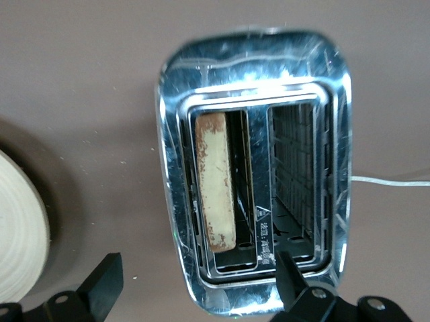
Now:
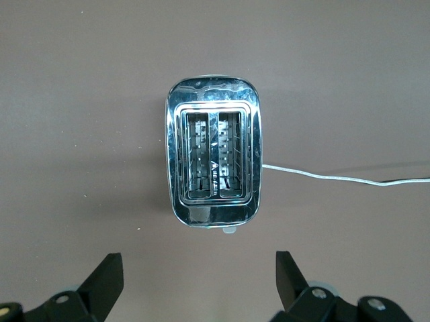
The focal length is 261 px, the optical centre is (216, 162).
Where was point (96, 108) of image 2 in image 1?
[46, 107]
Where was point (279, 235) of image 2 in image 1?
hidden
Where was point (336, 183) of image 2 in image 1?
[420, 191]
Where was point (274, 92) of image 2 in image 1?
hidden
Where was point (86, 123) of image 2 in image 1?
[33, 131]
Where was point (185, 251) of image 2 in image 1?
hidden
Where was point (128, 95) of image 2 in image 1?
[95, 82]
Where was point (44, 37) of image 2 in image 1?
out of view
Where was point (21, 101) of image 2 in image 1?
out of view
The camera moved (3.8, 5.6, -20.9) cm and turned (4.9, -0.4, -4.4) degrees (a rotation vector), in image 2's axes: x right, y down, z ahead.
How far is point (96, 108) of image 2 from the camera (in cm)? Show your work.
Match in image 1: (46, 107)
Lens distortion: small
Without the rotation = (46, 107) rotated by (-4.9, 0.4, 4.4) degrees = (55, 118)
Shift in x = 55 − 96 = -41 px
Pixels from centre = 55 − 216 = -161 px
Depth = (focal length × move right − pixels from centre × move ahead) / shift = (261 × 3.8 − (-161) × (-20.9)) / (-41) = (991.8 − 3364.9) / (-41) = -2373.1 / (-41) = 57.9 cm
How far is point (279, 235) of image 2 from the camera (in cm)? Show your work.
Match in image 1: hidden, so can't triangulate
Depth by eye ≈ 63.0 cm
